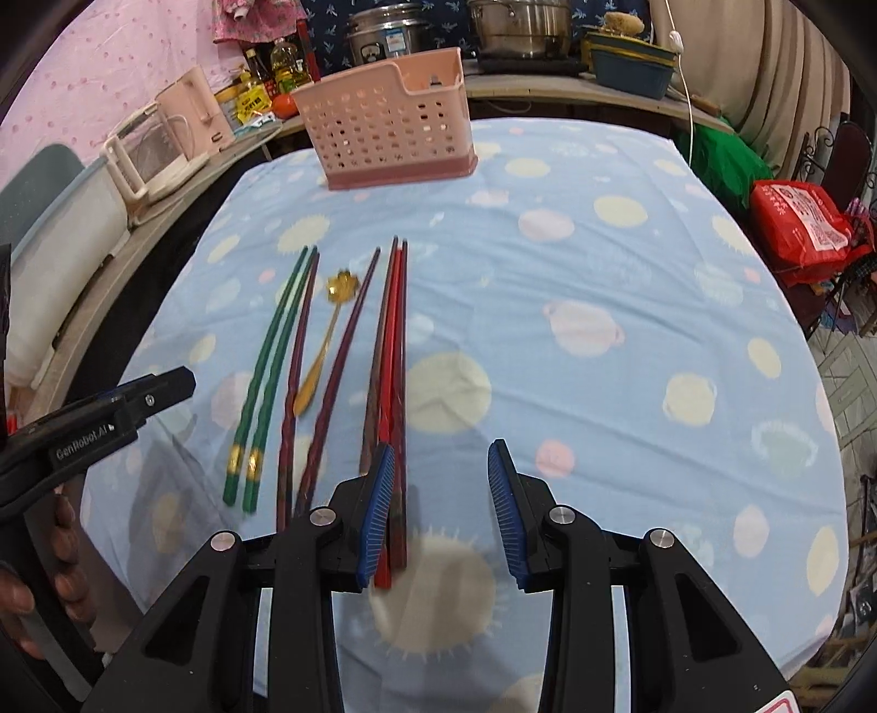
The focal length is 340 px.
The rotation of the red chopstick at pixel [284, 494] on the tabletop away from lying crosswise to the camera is 83°.
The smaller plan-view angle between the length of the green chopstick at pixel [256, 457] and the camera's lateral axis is 75°.
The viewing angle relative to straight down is 36°.
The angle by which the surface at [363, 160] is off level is 90°.
